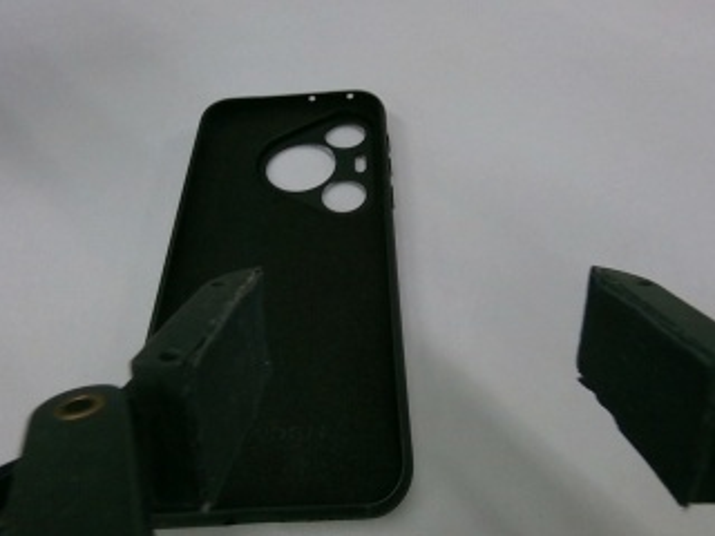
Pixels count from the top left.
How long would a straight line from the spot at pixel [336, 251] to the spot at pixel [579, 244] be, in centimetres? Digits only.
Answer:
8.9
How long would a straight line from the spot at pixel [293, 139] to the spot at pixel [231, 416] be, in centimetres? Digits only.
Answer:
15.6
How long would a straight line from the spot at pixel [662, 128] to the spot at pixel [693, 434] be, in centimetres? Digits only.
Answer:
18.9
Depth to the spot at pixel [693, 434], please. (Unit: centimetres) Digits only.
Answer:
6.4
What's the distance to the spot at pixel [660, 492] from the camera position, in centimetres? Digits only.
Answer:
12.4
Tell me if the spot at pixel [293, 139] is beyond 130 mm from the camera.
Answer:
yes
